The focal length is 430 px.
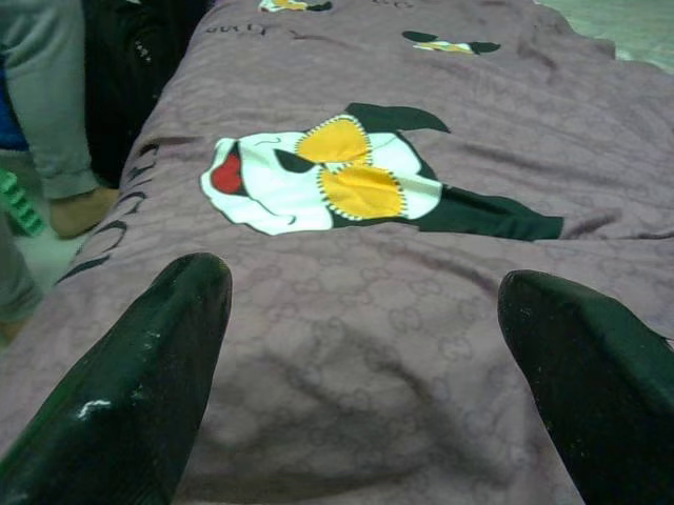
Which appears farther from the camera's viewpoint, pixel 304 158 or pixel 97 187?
pixel 97 187

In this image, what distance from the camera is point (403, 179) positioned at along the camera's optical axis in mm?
333

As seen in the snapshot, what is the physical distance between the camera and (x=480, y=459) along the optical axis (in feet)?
0.620

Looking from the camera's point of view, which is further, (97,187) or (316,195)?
(97,187)

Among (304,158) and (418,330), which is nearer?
(418,330)

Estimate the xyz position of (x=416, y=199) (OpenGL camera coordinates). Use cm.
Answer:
(5.9, 3.9, -32.1)

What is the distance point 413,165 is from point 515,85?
23.4 cm

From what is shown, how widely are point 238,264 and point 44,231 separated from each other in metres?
0.916

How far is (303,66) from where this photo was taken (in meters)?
0.537

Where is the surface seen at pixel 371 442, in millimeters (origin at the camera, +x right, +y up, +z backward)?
(15, -88, -196)

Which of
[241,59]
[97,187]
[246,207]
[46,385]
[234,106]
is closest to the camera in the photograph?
[46,385]

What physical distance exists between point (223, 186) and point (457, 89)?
30.9cm

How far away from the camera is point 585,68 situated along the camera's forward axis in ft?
1.825

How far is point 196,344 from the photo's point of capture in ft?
0.256

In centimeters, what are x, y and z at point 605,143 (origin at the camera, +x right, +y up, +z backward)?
(25.2, 10.2, -40.1)

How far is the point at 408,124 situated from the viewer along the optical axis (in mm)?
412

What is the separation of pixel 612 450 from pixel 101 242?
0.313 meters

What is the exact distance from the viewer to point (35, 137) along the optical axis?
799 mm

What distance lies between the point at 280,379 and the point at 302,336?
0.83 inches

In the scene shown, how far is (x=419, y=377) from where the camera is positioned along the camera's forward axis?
7.56 inches

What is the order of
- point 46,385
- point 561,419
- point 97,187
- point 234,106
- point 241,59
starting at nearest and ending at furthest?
point 561,419 → point 46,385 → point 234,106 → point 241,59 → point 97,187

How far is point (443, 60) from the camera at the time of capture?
0.568 metres

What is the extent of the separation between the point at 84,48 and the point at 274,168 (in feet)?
2.251
